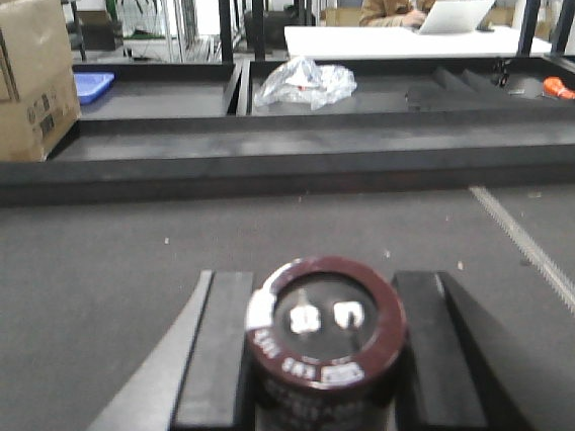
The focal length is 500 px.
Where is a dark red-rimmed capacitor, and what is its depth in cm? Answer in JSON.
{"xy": [325, 322], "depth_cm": 9.6}
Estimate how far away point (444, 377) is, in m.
0.09
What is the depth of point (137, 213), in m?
0.76
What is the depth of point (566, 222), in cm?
75.2
